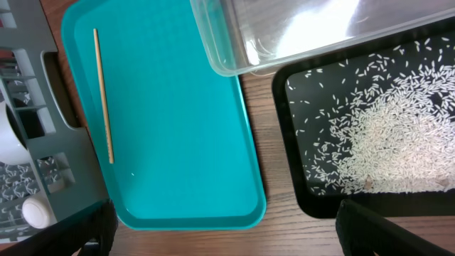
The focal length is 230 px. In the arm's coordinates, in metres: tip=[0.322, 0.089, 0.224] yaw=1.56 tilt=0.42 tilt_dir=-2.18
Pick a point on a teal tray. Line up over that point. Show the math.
Teal tray: pixel (182, 177)
Spot straight below the gripper: (285, 121)
Gap right in the image: about -0.164 m
Gap up in the image: about -0.105 m
Image right, in the arm's axes = (cos(yaw), sin(yaw)) = (cos(1.56), sin(1.56)) = (0.011, 1.000)
Image up, in the arm's axes = (-sin(yaw), cos(yaw)) = (-1.000, 0.011)
Move = gap right * image right + gap up * image up = -0.164 * (0.011, 1.000) + (-0.105) * (-1.000, 0.011) = (0.103, -0.165) m
Target = tip + move = (0.322, 0.089) + (0.103, -0.165) = (0.425, -0.076) m
Distance to move = sqrt(0.103^2 + (-0.165)^2) = 0.195 m
Lined up before moving (within 0.02 m)? 0.195 >= 0.02, so no
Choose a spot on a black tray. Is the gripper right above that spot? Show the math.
Black tray: pixel (427, 203)
Spot straight below the gripper: (285, 121)
Gap right in the image: about 0.160 m
Gap up in the image: about -0.080 m
Image right, in the arm's axes = (cos(yaw), sin(yaw)) = (cos(1.56), sin(1.56)) = (0.011, 1.000)
Image up, in the arm's axes = (-sin(yaw), cos(yaw)) = (-1.000, 0.011)
Move = gap right * image right + gap up * image up = 0.160 * (0.011, 1.000) + (-0.080) * (-1.000, 0.011) = (0.082, 0.159) m
Target = tip + move = (0.322, 0.089) + (0.082, 0.159) = (0.404, 0.248) m
Distance to move = sqrt(0.082^2 + 0.159^2) = 0.179 m
Lined up (within 0.02 m)? 0.179 >= 0.02, so no
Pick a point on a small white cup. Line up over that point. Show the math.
Small white cup: pixel (15, 156)
Spot straight below the gripper: (285, 121)
Gap right in the image: about -0.405 m
Gap up in the image: about -0.064 m
Image right, in the arm's axes = (cos(yaw), sin(yaw)) = (cos(1.56), sin(1.56)) = (0.011, 1.000)
Image up, in the arm's axes = (-sin(yaw), cos(yaw)) = (-1.000, 0.011)
Move = gap right * image right + gap up * image up = -0.405 * (0.011, 1.000) + (-0.064) * (-1.000, 0.011) = (0.060, -0.406) m
Target = tip + move = (0.322, 0.089) + (0.060, -0.406) = (0.382, -0.317) m
Distance to move = sqrt(0.060^2 + (-0.406)^2) = 0.410 m
Lined up before moving (within 0.02 m)? 0.410 >= 0.02, so no
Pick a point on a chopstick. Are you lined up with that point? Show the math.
Chopstick: pixel (95, 31)
Spot straight below the gripper: (285, 121)
Gap right in the image: about -0.325 m
Gap up in the image: about 0.136 m
Image right, in the arm's axes = (cos(yaw), sin(yaw)) = (cos(1.56), sin(1.56)) = (0.011, 1.000)
Image up, in the arm's axes = (-sin(yaw), cos(yaw)) = (-1.000, 0.011)
Move = gap right * image right + gap up * image up = -0.325 * (0.011, 1.000) + 0.136 * (-1.000, 0.011) = (-0.140, -0.324) m
Target = tip + move = (0.322, 0.089) + (-0.140, -0.324) = (0.182, -0.235) m
Distance to move = sqrt((-0.140)^2 + (-0.324)^2) = 0.353 m
Lined up (within 0.02 m)? 0.353 >= 0.02, so no
